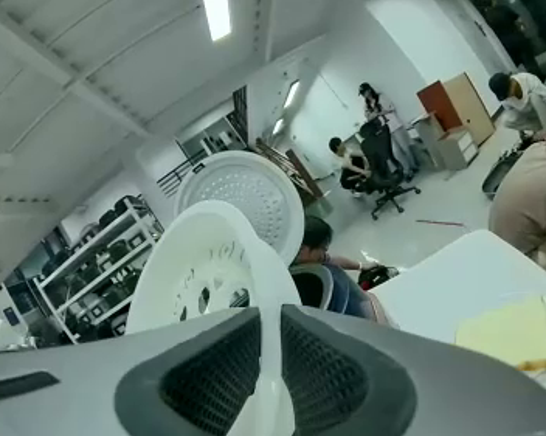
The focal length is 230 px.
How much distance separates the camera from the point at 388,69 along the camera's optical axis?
2.642m

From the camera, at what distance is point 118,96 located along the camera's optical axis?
6.850 ft

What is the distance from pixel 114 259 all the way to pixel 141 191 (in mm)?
988

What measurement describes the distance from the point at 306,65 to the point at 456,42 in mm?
2575

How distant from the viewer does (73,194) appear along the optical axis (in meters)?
2.870

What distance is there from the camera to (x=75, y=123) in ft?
6.373

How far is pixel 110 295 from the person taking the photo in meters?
2.673

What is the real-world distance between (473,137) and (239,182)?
318.7cm

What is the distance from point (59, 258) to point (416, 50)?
18.245 ft

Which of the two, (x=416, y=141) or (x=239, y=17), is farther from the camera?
(x=416, y=141)

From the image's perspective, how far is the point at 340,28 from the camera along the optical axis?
2.747 meters

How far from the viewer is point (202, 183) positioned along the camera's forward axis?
456mm

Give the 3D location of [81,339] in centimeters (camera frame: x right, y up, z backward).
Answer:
(-251.0, -167.9, -246.5)

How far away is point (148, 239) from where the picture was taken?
255.8 centimetres

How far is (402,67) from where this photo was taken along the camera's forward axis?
2.439 m

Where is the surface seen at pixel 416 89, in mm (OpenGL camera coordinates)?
(1899, 1642, -2504)

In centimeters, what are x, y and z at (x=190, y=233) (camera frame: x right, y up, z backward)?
(-7.1, -1.4, -19.7)

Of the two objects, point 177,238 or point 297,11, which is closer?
point 177,238

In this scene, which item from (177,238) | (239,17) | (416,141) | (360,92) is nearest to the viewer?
(177,238)

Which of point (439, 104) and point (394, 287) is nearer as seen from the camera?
point (394, 287)

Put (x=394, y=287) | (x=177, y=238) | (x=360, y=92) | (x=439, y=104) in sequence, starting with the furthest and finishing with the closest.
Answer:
(x=360, y=92), (x=439, y=104), (x=394, y=287), (x=177, y=238)

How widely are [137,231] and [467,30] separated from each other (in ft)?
18.150

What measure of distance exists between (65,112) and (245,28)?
7.311ft
